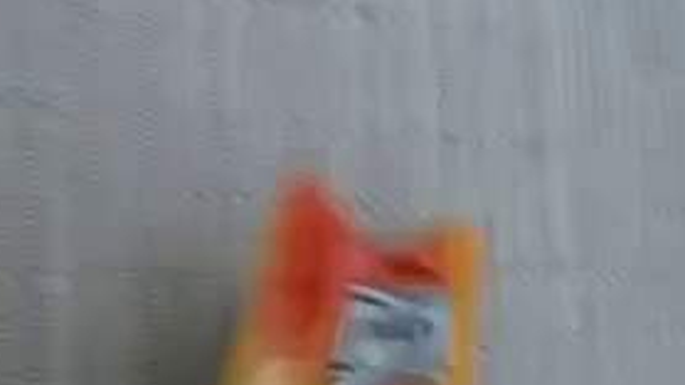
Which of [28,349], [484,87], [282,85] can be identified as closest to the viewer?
[28,349]

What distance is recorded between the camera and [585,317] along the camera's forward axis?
0.153 metres

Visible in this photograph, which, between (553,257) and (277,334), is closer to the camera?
(277,334)

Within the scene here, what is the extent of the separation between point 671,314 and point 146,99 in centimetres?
11.5

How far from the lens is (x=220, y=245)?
4.47 inches

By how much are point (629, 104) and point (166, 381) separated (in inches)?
4.39

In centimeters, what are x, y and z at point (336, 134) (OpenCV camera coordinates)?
(-0.1, -0.9, 12.8)

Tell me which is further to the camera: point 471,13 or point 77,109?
point 471,13

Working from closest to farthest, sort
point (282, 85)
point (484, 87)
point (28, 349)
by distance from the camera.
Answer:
point (28, 349) → point (282, 85) → point (484, 87)

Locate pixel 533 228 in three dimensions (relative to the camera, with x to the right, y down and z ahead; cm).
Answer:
(3.4, 0.7, 14.9)

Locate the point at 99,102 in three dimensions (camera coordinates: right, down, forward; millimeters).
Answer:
(-33, -12, 107)

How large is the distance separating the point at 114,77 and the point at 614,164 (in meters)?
0.101

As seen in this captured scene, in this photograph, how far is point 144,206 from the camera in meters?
0.108

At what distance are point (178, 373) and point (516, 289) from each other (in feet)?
0.215

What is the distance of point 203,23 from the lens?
0.387 ft

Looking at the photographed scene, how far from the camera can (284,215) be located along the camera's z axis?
109 millimetres

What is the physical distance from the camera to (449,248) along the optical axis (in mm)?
122

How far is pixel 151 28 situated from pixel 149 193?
0.024m

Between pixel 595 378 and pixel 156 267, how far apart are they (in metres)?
0.089

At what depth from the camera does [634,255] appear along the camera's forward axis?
0.164 metres

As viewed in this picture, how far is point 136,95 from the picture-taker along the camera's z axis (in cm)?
11.0

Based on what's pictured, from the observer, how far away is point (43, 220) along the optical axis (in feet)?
0.327

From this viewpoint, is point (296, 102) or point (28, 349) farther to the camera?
point (296, 102)
